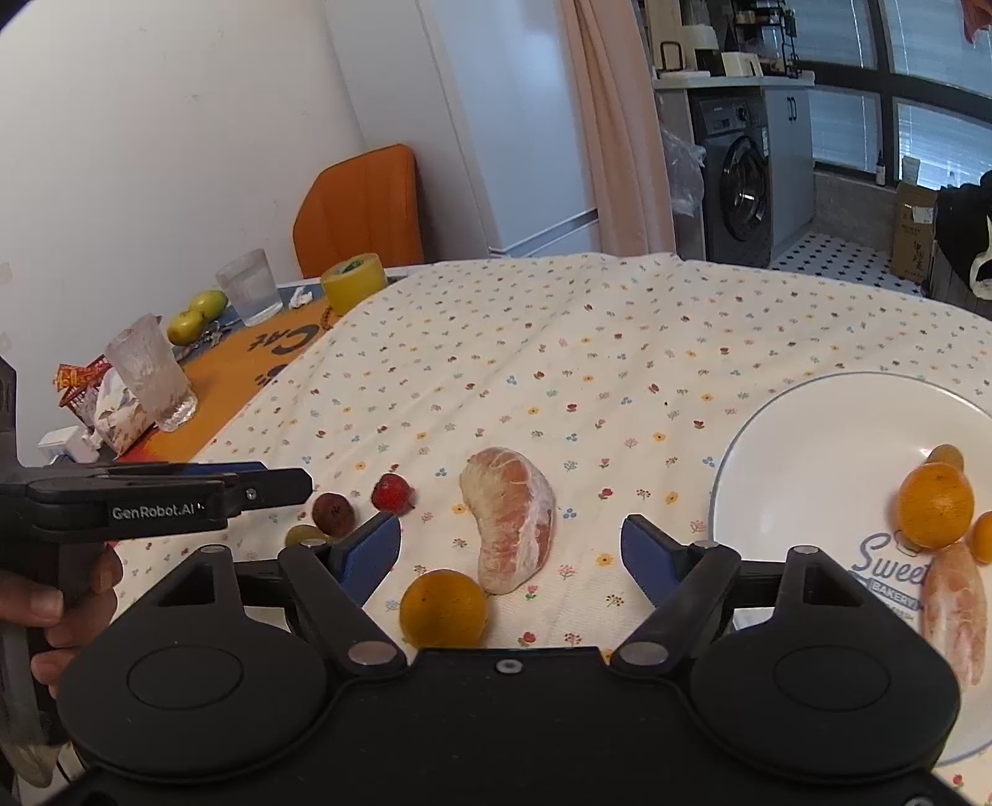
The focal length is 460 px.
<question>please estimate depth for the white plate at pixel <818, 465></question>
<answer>7.8 inches</answer>
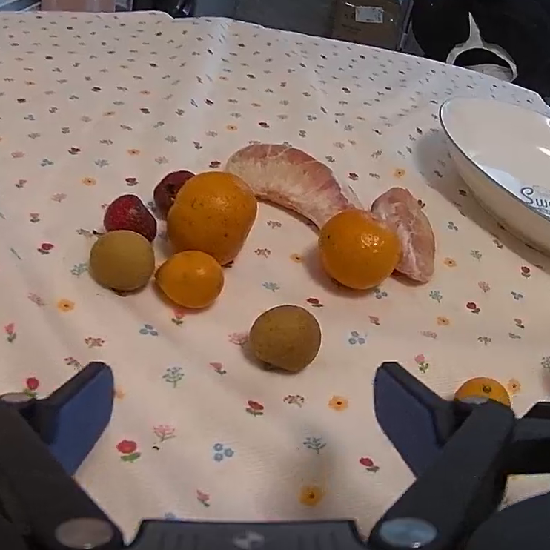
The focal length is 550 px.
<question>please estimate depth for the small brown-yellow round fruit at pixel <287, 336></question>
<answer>8.3 inches</answer>
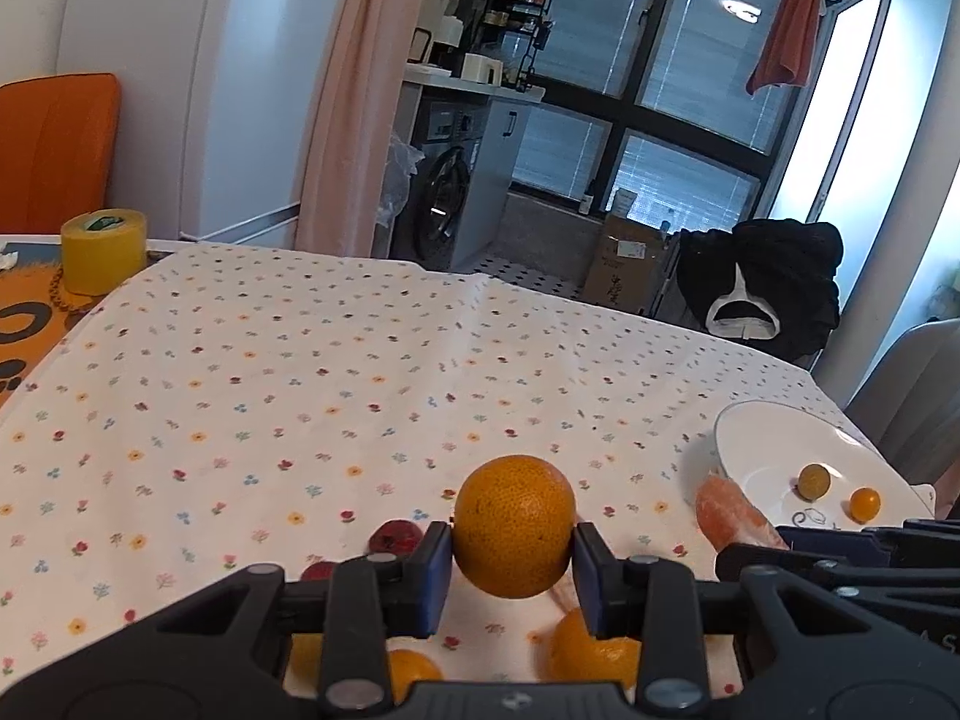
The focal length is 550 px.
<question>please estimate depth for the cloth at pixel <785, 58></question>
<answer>60.7 inches</answer>
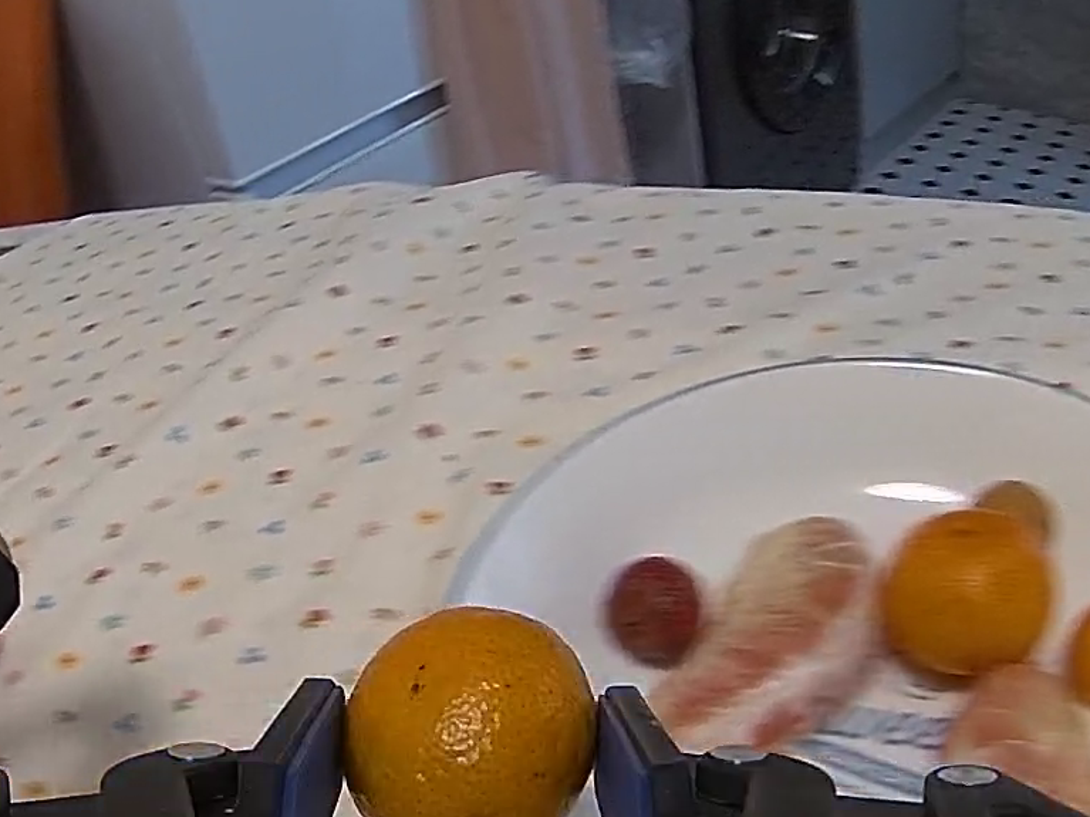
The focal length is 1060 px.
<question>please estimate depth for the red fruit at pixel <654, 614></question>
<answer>10.0 inches</answer>
